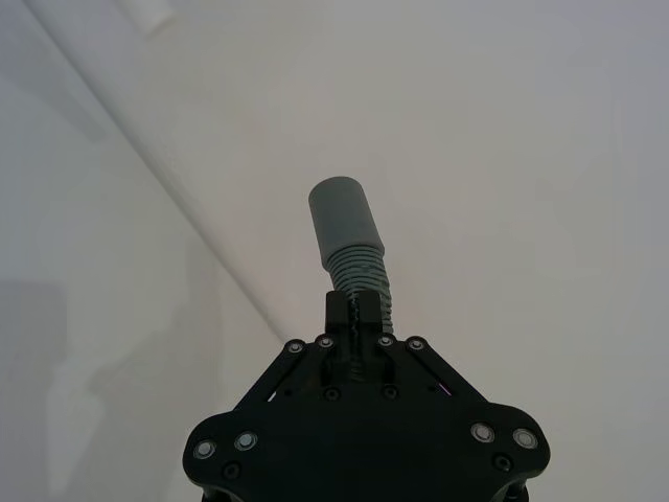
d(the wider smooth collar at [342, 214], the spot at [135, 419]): 162 millimetres
